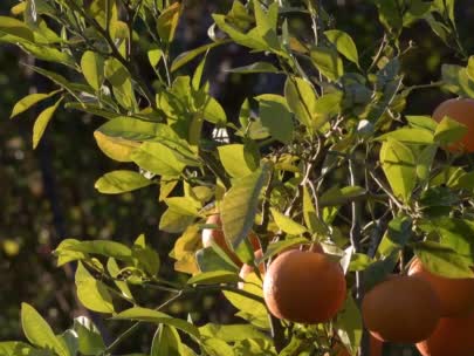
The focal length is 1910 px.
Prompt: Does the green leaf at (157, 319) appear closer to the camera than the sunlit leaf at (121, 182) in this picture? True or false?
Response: True.

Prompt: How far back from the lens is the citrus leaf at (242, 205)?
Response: 1.59 m.

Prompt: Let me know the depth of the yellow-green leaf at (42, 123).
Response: 1.97 m.

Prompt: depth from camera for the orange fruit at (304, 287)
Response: 1.64 m.

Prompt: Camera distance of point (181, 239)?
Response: 1.93 m.

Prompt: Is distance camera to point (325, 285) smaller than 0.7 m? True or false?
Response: False.

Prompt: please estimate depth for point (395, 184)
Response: 1.71 m.

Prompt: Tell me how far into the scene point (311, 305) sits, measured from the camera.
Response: 1.66 m.

